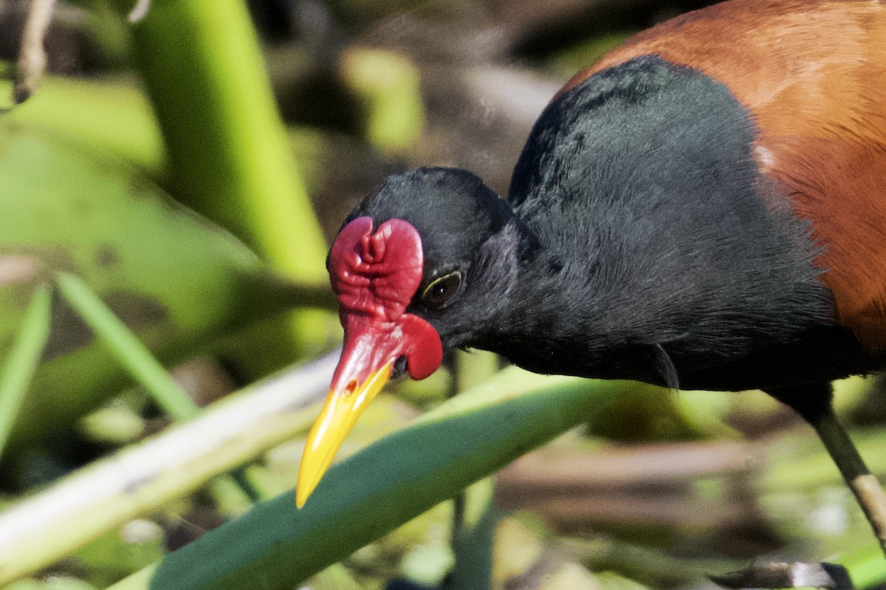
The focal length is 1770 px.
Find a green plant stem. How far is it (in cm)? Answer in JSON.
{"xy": [128, 347], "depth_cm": 30.7}
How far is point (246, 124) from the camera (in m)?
0.372
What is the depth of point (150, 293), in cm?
35.0
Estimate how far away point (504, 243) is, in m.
0.250
